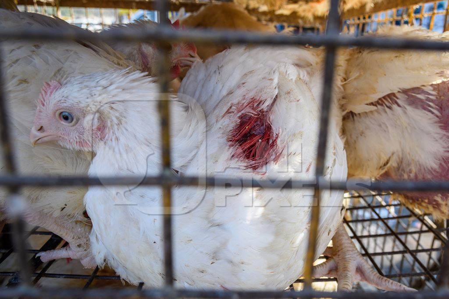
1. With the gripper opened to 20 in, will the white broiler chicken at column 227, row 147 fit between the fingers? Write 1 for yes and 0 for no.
1
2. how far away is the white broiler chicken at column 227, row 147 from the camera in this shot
Maybe 14.6 in.
